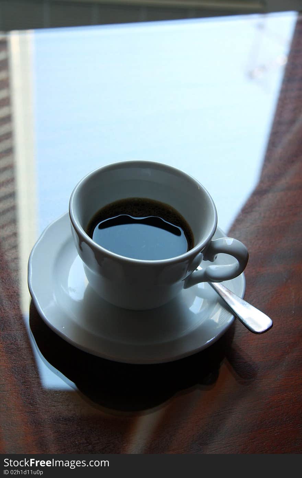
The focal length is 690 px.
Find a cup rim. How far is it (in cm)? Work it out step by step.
Pixel: (133, 260)
Edge pixels: (70, 199), (215, 230)
Apparent span = sqrt((215 - 70)^2 + (230 - 199)^2) = 148 px
True span: about 8.5 cm
Distance = focal length * true span / apparent span = 690 * 8.5 / 148 = 39.6 cm
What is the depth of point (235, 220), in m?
0.497
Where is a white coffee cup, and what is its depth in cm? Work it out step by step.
Pixel: (151, 273)
Edge pixels: (72, 194), (232, 278)
Apparent span = sqrt((232 - 72)^2 + (278 - 194)^2) = 181 px
True span: about 10.9 cm
Distance = focal length * true span / apparent span = 690 * 10.9 / 181 = 41.6 cm
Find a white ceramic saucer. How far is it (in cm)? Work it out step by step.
Pixel: (118, 322)
Edge pixels: (28, 280), (217, 338)
Apparent span = sqrt((217 - 28)^2 + (338 - 280)^2) = 198 px
True span: about 12.0 cm
Distance = focal length * true span / apparent span = 690 * 12.0 / 198 = 41.8 cm
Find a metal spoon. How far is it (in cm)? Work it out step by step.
Pixel: (244, 310)
Edge pixels: (209, 282), (268, 329)
Apparent span = sqrt((268 - 209)^2 + (329 - 282)^2) = 75 px
True span: about 4.7 cm
Distance = focal length * true span / apparent span = 690 * 4.7 / 75 = 43.2 cm
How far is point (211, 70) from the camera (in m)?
0.628
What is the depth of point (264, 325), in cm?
41.4
